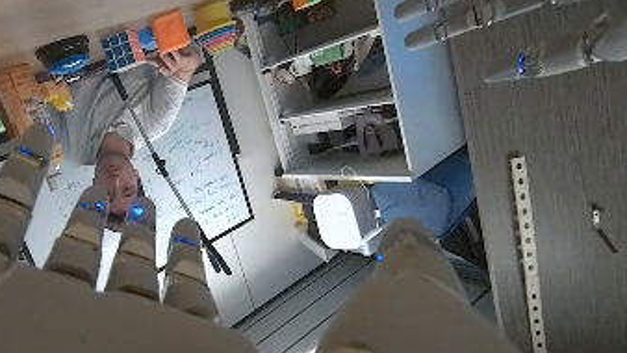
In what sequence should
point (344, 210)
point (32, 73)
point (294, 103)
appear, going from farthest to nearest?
point (294, 103) > point (344, 210) > point (32, 73)

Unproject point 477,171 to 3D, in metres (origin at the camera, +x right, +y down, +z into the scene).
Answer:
(0.449, -0.008, 1.332)

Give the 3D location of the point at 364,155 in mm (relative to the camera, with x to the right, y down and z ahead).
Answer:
(211, -88, 2022)

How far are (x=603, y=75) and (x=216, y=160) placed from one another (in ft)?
4.621

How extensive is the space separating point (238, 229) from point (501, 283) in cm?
129.6

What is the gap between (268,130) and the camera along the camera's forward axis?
2.282m

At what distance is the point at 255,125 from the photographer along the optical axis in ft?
7.324

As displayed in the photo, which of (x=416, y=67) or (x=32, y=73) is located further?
(x=416, y=67)

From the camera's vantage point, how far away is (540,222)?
1.332 meters

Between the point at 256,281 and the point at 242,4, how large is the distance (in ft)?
5.919

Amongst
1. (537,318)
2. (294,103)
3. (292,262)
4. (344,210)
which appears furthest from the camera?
(292,262)

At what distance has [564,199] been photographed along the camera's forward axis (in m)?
1.305

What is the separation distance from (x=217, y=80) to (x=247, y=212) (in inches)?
25.02

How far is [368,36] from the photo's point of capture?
1798 mm

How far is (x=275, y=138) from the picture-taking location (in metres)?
2.228

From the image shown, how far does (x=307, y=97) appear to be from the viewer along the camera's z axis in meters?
2.205

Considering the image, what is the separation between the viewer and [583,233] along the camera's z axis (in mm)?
1320

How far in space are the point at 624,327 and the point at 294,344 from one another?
133.3 centimetres

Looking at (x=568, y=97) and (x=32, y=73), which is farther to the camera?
(x=568, y=97)

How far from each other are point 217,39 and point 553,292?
3.910 ft

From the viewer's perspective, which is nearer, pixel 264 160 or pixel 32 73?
pixel 32 73

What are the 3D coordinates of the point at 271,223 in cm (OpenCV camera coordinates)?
(-25.8, 25.5, 238.1)

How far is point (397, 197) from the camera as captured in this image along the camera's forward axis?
1.864m
